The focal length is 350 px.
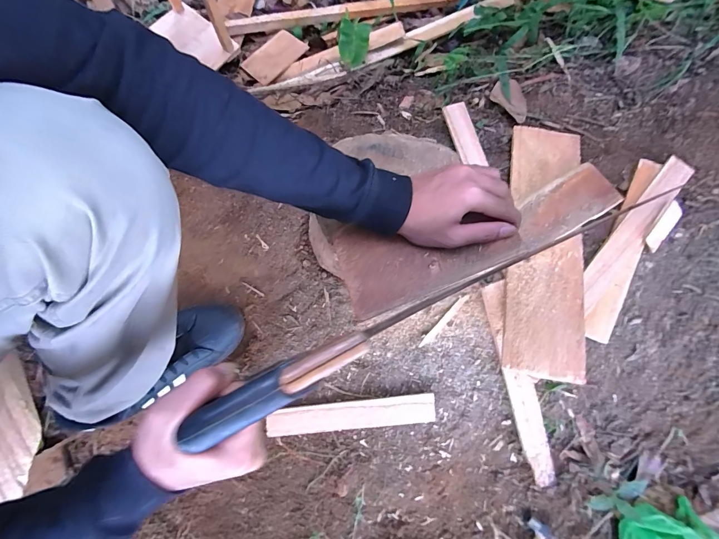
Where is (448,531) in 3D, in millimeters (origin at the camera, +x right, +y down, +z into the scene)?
(144, 422, 562)

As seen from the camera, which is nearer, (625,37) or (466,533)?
(466,533)

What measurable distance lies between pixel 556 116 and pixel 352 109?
0.375 metres

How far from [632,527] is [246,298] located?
71.5cm

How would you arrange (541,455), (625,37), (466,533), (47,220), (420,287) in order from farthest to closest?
(625,37) → (466,533) → (541,455) → (420,287) → (47,220)

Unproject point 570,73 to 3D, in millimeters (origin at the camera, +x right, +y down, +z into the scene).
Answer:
(380, -353, 627)

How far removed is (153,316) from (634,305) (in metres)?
0.625

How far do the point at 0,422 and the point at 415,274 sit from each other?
21.61 inches

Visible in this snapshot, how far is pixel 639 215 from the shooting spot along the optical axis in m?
0.512

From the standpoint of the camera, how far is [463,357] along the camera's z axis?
0.512 m

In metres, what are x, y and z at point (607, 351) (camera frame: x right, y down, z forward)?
(0.366, 0.121, 0.514)

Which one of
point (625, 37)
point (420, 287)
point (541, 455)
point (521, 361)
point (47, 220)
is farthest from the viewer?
point (625, 37)

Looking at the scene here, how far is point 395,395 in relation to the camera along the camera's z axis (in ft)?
1.675

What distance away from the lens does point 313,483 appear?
0.537 metres

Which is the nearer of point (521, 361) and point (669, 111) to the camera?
point (521, 361)

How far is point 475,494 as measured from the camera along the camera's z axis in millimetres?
563

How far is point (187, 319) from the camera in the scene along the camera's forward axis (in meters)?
0.528

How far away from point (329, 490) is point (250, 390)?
0.383 m

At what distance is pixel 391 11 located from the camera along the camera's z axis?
3.063ft

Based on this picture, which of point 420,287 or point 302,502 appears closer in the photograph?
point 420,287

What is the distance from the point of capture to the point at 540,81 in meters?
0.630

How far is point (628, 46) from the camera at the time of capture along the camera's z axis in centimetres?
61.9

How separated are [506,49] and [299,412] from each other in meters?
0.787
